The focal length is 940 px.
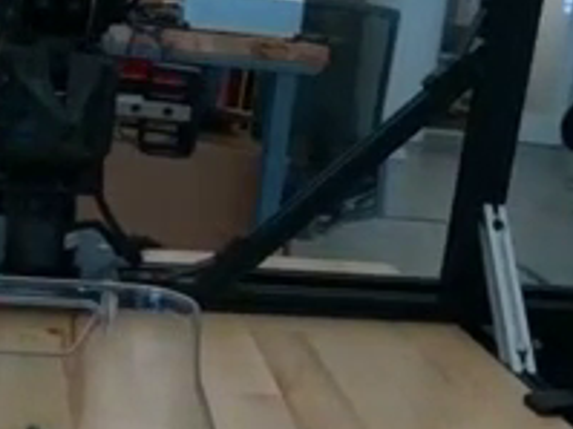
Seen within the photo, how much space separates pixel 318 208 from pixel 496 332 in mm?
180

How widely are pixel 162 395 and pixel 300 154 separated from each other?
2.692 m

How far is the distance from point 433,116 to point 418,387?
234mm

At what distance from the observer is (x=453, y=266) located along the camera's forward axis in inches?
32.91

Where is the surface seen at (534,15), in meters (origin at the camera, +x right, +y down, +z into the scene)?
(0.199, -0.158, 0.780)

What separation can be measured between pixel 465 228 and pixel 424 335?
0.104m

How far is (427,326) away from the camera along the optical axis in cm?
81.5

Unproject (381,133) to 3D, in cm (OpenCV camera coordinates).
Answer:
(7.7, -6.4, 77.9)

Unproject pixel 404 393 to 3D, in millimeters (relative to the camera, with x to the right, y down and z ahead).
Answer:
(84, 128, 657)

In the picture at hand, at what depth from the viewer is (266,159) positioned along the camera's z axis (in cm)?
263.0

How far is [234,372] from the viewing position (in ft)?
2.145

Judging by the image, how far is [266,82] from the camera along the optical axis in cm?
267.2

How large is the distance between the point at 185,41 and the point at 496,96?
171.0 cm

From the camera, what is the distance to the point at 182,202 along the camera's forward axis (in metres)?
2.631

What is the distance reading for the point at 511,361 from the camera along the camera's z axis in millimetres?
739

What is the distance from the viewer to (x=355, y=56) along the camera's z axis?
3307mm

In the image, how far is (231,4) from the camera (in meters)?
2.470

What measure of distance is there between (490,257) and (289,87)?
180.4 cm
